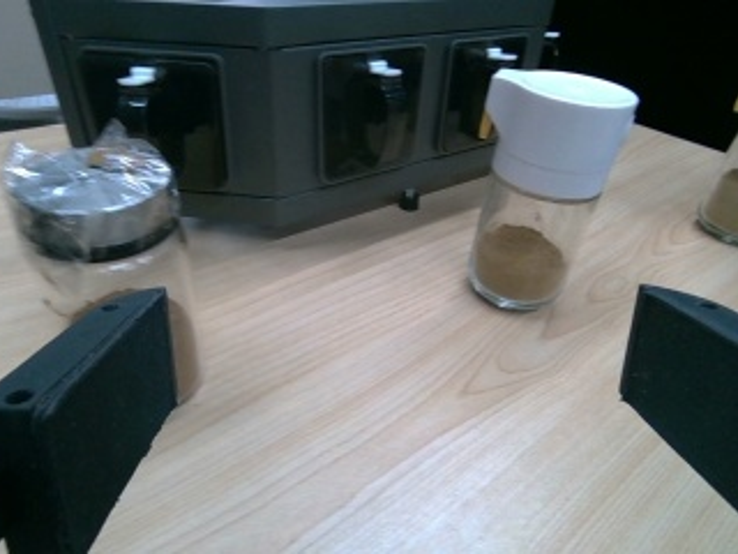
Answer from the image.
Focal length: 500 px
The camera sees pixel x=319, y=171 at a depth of 346 millimeters.
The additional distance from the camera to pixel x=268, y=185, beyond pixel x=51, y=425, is 271 millimeters.
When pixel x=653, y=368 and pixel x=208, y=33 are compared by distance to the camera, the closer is pixel x=653, y=368.
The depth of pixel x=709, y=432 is 83 millimeters.
